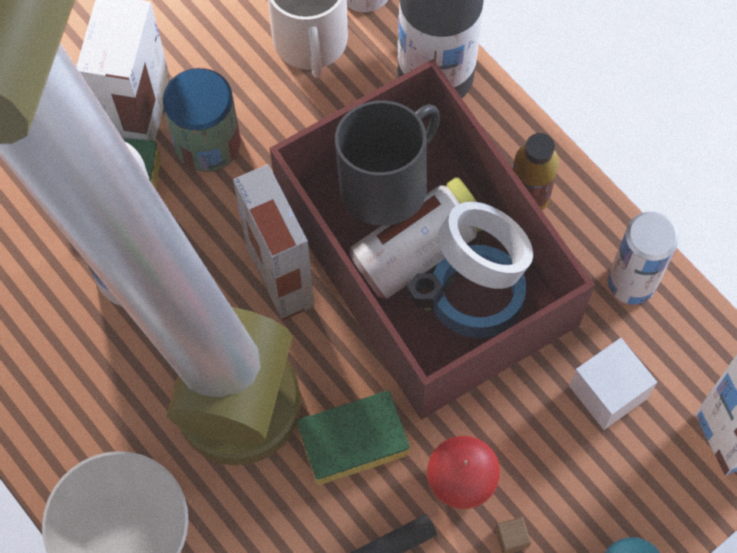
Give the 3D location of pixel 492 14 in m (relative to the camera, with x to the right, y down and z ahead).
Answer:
(0.213, -0.449, 2.596)

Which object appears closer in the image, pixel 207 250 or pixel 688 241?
pixel 207 250

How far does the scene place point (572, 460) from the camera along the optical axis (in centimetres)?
156.1

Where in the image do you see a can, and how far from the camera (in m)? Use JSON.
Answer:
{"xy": [202, 119], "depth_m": 1.583}

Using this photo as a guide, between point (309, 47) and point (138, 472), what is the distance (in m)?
0.505

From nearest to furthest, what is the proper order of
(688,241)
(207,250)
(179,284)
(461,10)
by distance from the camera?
(179,284), (461,10), (207,250), (688,241)

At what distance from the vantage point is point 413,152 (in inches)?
62.06

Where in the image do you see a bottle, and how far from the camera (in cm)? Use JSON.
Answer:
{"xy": [537, 167], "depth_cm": 157.0}

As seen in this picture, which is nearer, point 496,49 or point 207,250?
point 207,250

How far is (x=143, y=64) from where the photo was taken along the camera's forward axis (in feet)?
5.202

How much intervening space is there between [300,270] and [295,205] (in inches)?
4.24

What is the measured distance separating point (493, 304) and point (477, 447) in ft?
0.605

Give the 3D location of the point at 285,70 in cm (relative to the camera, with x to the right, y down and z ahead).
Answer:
(-9.5, -23.5, 172.9)

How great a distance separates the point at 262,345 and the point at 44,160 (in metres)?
0.496

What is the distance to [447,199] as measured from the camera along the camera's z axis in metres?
1.564

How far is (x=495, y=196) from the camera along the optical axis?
5.337 feet

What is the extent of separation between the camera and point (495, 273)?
1.487m

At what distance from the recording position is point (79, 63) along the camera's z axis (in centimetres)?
154.4

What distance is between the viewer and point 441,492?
4.924 ft
